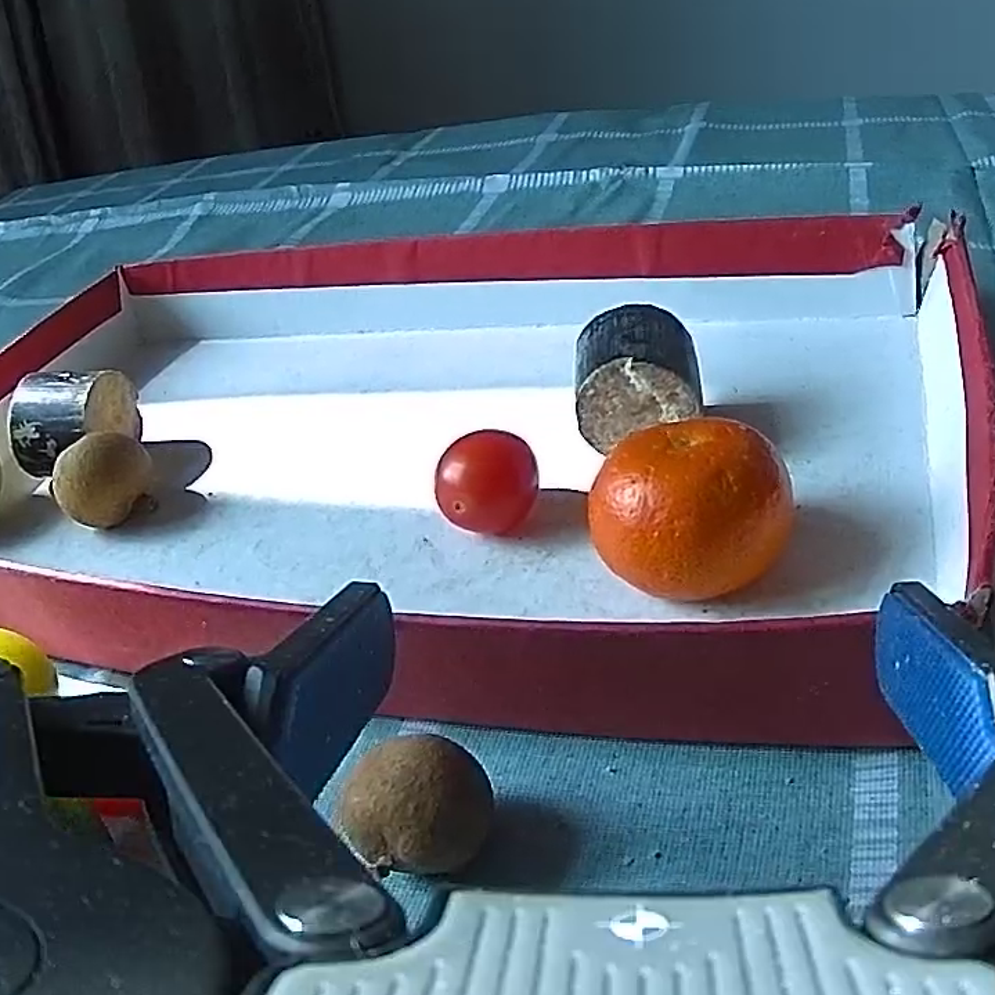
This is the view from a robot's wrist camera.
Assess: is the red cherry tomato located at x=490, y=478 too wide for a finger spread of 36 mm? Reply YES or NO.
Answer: NO
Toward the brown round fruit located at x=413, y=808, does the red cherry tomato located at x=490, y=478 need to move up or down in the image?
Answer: down
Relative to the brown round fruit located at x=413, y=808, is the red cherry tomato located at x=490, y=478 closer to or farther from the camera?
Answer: farther
